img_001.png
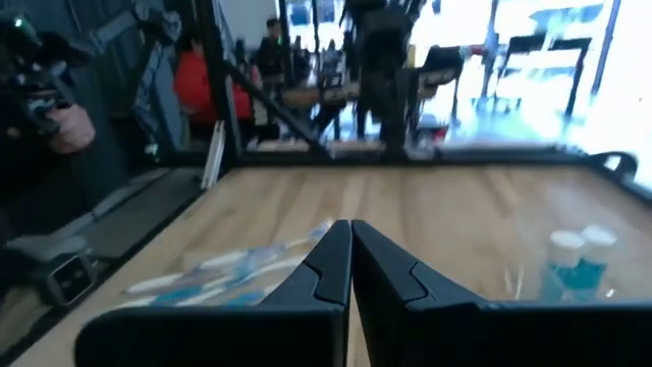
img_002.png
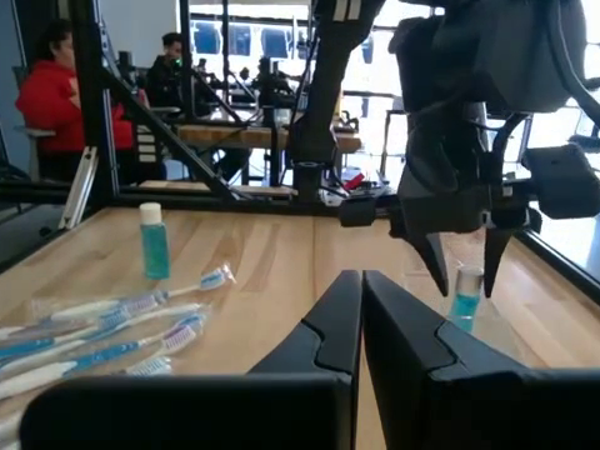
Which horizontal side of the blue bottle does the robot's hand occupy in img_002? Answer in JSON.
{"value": "right"}

